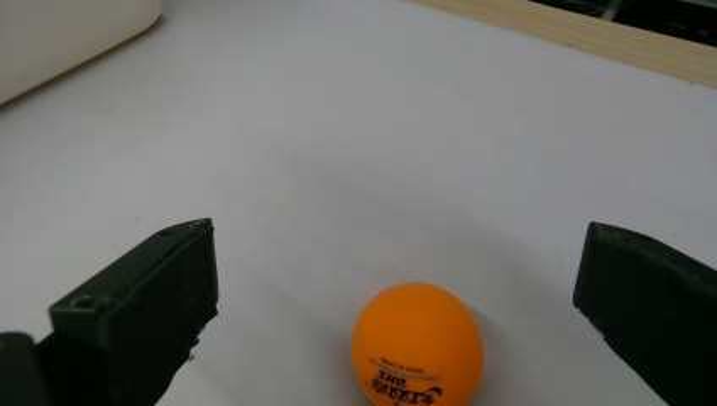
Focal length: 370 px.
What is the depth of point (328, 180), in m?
0.176
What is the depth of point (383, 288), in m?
0.144
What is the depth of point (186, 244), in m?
0.065
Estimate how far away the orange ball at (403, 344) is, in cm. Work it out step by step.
Physical size ≈ 3.7 cm
Endpoints: (352, 344), (482, 344)
Size in the image = 482 - 352 = 130 px
Depth = focal length * physical size / size in the image = 370 * 3.7 / 130 = 10.5 cm
